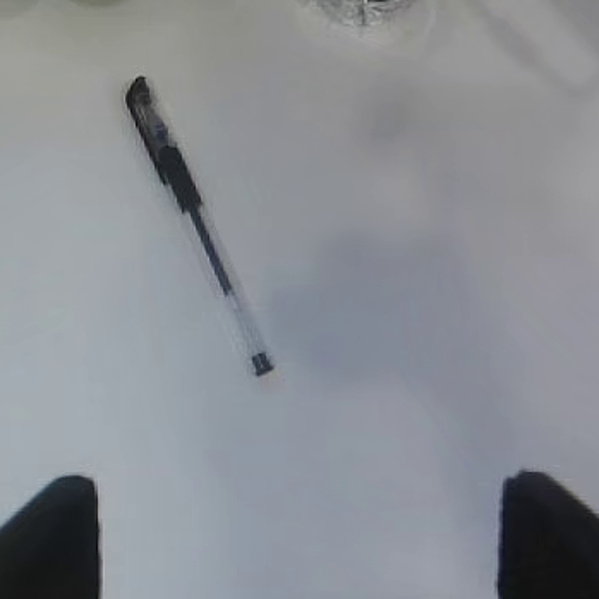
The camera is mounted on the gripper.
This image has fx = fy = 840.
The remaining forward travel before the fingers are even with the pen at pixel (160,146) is 11 inches.
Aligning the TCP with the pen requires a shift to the left.
